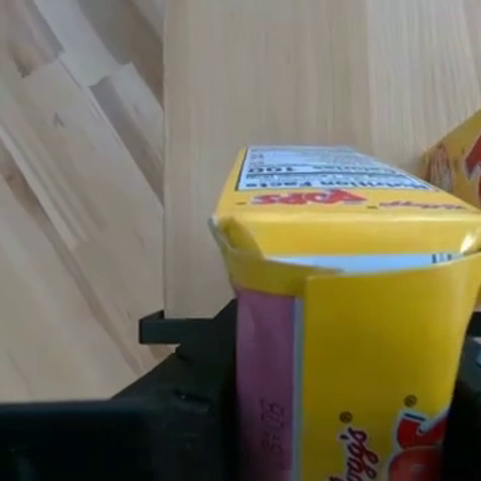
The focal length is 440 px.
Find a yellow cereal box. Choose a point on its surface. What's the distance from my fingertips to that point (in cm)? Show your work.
Where the fingertips would meet: pixel (322, 315), depth ≈ 10.9 cm
Yellow cereal box: pixel (352, 307), depth ≈ 5.6 cm
Ahead = object depth − fingertip depth = 5.6 − 10.9 = -5.3 cm
Right of the fingertips ≈ -0.1 cm
Down from the fingertips ≈ -1.0 cm
Straight-line distance = √(ahead² + right² + down²) = √((-5.3)² + (-0.1)² + (-1.0)²) = 5.4 cm
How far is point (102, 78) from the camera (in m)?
0.377
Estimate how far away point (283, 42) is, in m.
0.227
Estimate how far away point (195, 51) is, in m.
0.229
